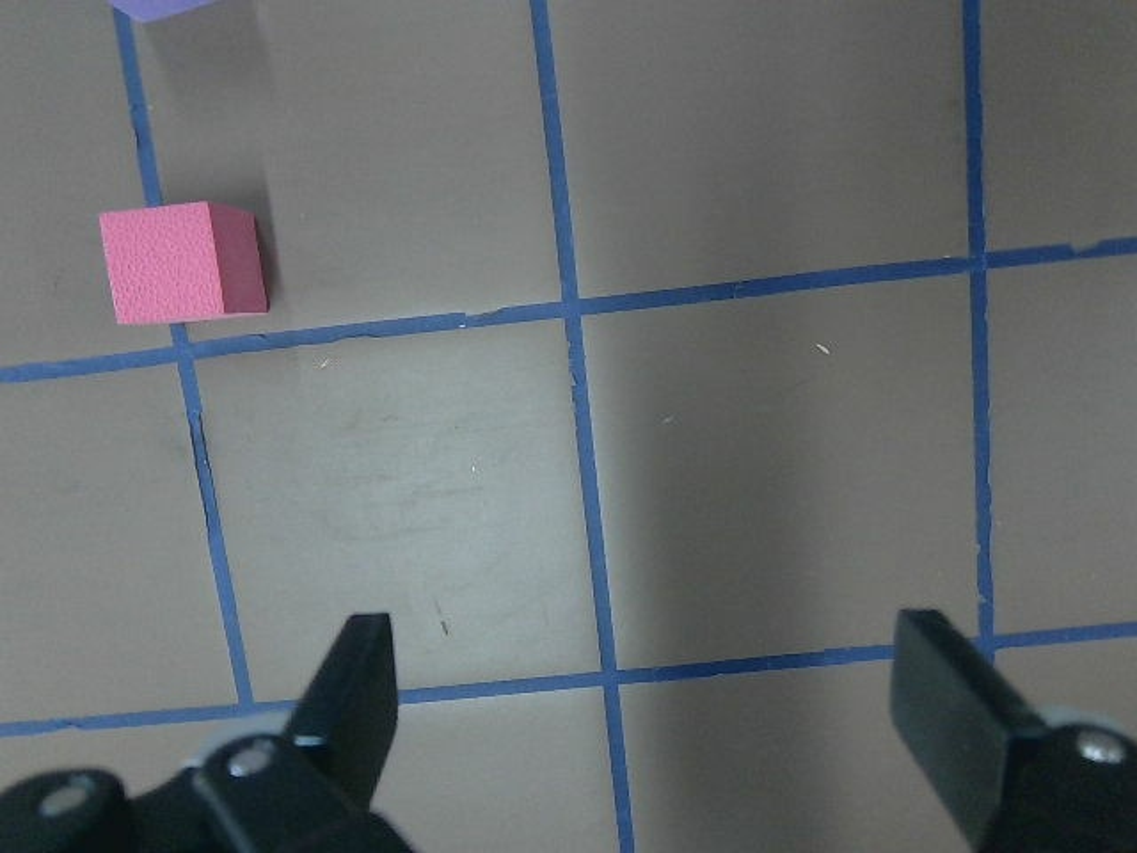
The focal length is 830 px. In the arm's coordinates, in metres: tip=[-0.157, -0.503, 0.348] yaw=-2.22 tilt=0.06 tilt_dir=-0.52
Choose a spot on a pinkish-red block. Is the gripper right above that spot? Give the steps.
Pinkish-red block: at (183, 262)
Where the gripper would land: (620, 401)
Gap right in the image ≈ -0.233 m
Gap up in the image ≈ 0.087 m
Image right, in the arm's axes = (cos(yaw), sin(yaw)) = (cos(-2.22), sin(-2.22)) = (-0.605, -0.797)
Image up, in the arm's axes = (-sin(yaw), cos(yaw)) = (0.797, -0.605)
Move = gap right · image right + gap up · image up = -0.233 · (-0.605, -0.797) + 0.087 · (0.797, -0.605) = (0.210, 0.133) m
New position = tip + move = (-0.157, -0.503) + (0.210, 0.133) = (0.053, -0.370) m
Distance to move = √(0.210² + 0.133²) = 0.249 m
Lined up (within 0.02 m)? 0.249 ≥ 0.02, so no
